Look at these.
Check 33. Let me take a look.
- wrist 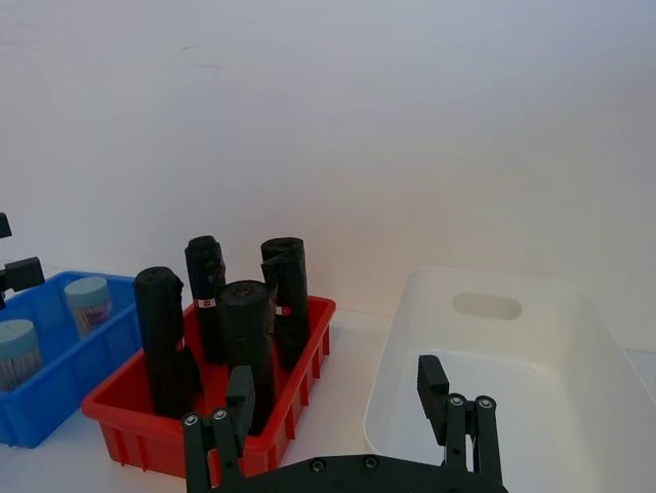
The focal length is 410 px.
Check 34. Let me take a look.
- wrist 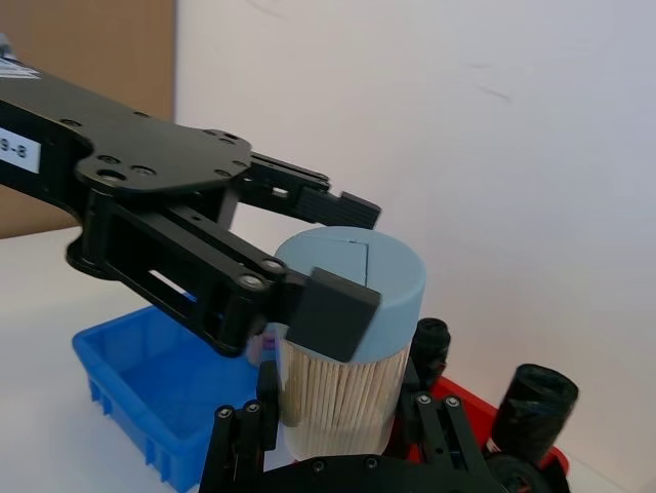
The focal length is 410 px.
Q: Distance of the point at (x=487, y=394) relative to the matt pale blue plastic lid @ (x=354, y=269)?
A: 47.6 centimeters.
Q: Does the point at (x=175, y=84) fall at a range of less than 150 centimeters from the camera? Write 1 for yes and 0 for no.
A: 1
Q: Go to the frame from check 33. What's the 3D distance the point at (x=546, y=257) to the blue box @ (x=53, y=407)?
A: 58.4 centimeters.
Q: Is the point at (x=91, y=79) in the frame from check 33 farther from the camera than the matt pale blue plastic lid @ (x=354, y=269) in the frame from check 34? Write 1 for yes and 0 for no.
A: 1
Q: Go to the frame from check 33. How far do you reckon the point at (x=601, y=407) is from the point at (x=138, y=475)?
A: 42.0 centimeters.
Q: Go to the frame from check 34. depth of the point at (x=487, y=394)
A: 50.9 centimeters.
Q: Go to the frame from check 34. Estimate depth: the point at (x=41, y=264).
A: 58.4 centimeters.
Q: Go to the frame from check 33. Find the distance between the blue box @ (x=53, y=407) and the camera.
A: 40.4 centimeters.
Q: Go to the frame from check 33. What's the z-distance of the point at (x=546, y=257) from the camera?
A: 51.2 centimeters.
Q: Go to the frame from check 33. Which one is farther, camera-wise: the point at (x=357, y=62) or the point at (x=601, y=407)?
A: The point at (x=357, y=62).
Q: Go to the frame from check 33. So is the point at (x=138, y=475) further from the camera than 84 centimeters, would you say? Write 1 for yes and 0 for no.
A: 0
